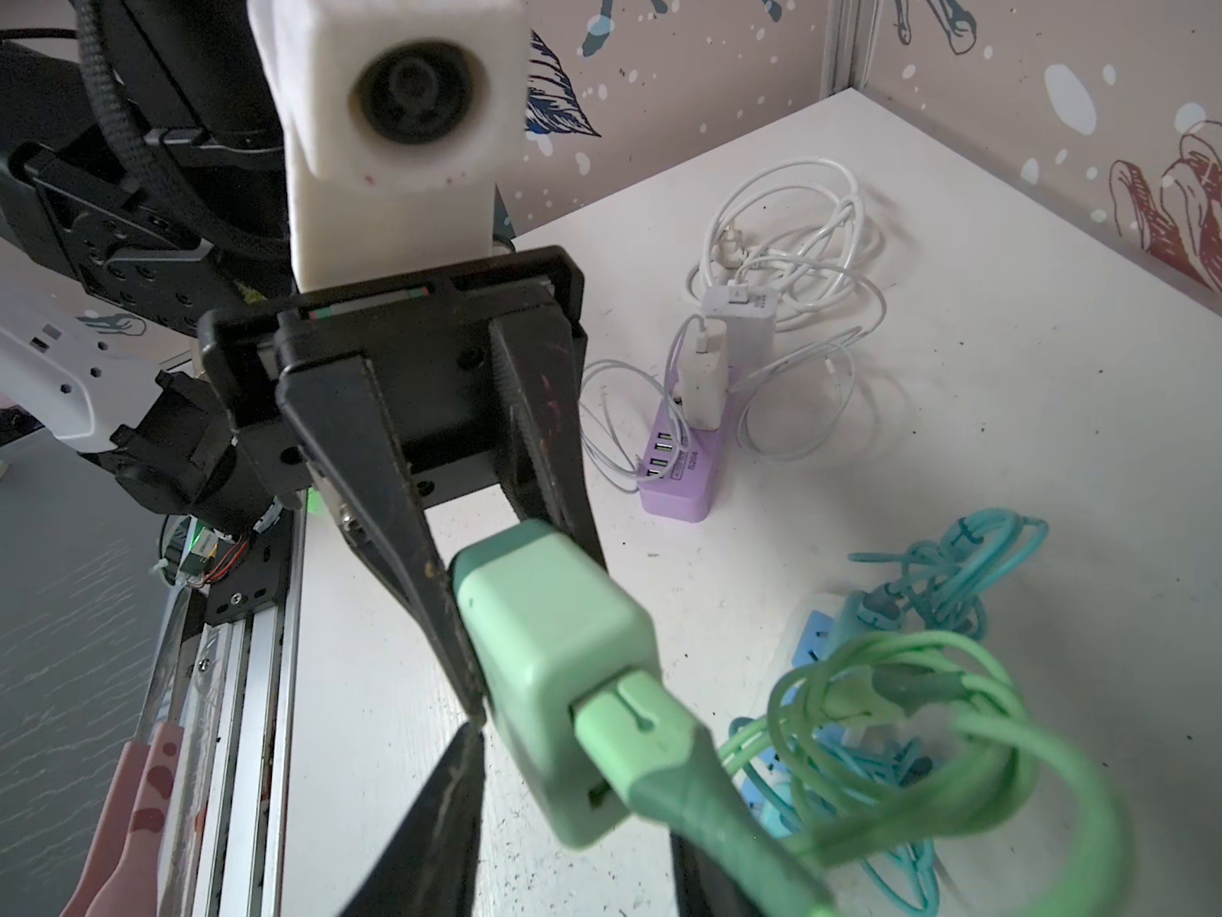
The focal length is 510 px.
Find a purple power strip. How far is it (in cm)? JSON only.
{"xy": [677, 491], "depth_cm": 35.5}
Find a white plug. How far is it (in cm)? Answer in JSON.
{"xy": [703, 351], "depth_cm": 33.6}
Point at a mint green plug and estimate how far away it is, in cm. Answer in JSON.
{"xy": [560, 632], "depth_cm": 8.2}
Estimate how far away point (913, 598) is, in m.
0.24
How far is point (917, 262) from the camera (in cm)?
44.6
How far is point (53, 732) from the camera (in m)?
0.42
